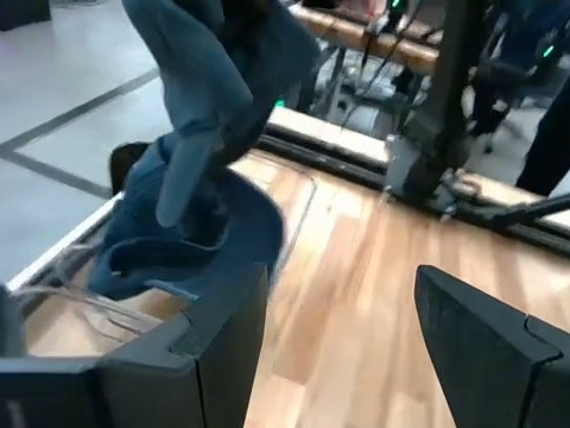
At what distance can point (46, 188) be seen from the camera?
176.0 cm

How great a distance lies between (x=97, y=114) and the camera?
2288mm

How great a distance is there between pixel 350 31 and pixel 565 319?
1341 millimetres

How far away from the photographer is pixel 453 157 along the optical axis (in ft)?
1.95

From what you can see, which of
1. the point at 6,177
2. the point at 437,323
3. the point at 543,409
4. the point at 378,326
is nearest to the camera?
the point at 543,409

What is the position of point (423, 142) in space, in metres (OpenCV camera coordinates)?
(0.222, -0.115, 0.600)

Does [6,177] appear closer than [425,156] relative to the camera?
No

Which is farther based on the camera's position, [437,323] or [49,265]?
[49,265]

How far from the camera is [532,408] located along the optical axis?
2.27 inches

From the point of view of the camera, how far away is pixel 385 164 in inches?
28.22

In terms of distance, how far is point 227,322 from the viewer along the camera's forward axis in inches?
2.74

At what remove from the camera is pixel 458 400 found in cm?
8.0

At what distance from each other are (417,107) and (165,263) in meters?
0.44

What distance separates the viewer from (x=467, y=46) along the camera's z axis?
48.1 cm

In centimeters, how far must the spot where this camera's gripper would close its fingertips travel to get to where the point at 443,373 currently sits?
3.3

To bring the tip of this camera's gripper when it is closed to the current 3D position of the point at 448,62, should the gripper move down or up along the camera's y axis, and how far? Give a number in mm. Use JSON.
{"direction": "up", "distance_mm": 225}

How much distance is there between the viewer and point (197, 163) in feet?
0.82

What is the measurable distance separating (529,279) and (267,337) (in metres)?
0.42

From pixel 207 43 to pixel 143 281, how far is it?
0.758 ft

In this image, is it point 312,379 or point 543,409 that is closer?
point 543,409

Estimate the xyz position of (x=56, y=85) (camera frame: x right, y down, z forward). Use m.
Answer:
(-1.390, -0.787, 2.444)

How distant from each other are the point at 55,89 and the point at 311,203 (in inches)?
94.27

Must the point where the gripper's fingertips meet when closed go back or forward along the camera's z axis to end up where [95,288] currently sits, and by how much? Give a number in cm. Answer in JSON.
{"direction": "forward", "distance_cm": 23.6}

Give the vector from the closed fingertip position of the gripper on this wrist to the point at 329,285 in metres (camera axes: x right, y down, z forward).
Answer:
(0.040, 0.073, 0.385)

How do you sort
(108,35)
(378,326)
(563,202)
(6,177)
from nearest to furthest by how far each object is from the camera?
(378,326)
(563,202)
(6,177)
(108,35)

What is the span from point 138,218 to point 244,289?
324mm

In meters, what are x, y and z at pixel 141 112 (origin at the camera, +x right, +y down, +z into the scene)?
(-0.863, -0.616, 2.402)
